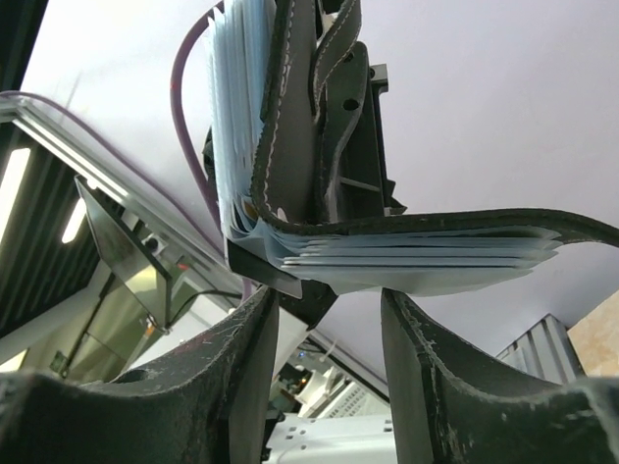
Question: Need the closer of the surface at (381, 211) and the surface at (589, 265) to the camera. Answer in JSON.
Answer: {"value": "surface at (381, 211)"}

Question: Need the closer of the surface at (118, 24) and the surface at (366, 193) to the camera. Answer in JSON.
Answer: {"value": "surface at (366, 193)"}

Question: Need the closer of the surface at (458, 154) and the surface at (143, 106) to the camera. Answer in JSON.
Answer: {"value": "surface at (458, 154)"}

Question: please estimate depth for the surface at (505, 227)
In cm, please. Answer in JSON.
Answer: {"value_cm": 9.5}

